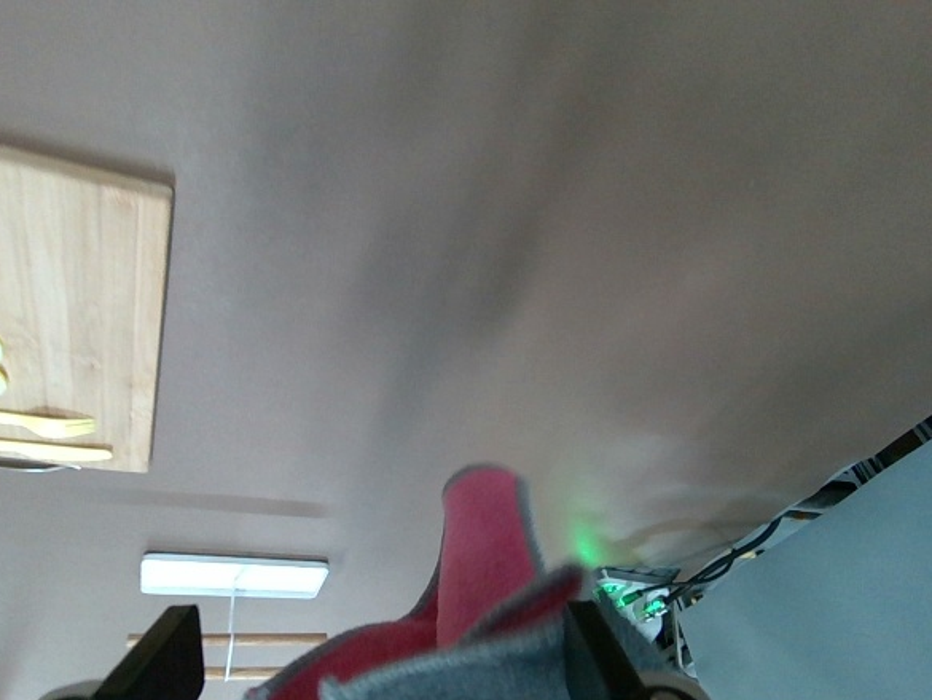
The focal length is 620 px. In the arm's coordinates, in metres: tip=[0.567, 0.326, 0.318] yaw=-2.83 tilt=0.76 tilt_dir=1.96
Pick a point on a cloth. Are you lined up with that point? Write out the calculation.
Cloth: at (454, 670)
Going straight down, the gripper lands at: (359, 82)
Error right in the image ≈ 0.017 m
Error up in the image ≈ -0.016 m
Image right, in the arm's axes = (cos(yaw), sin(yaw)) = (cos(-2.83), sin(-2.83)) = (-0.952, -0.307)
Image up, in the arm's axes = (-sin(yaw), cos(yaw)) = (0.307, -0.952)
Move = error right * image right + error up * image up = 0.017 * (-0.952, -0.307) + (-0.016) * (0.307, -0.952) = (-0.021, 0.010) m
Target = tip + move = (0.567, 0.326) + (-0.021, 0.010) = (0.546, 0.336) m
Length of the move = sqrt((-0.021)^2 + 0.010^2) = 0.023 m
Lined up (within 0.02 m)? 0.023 >= 0.02, so no
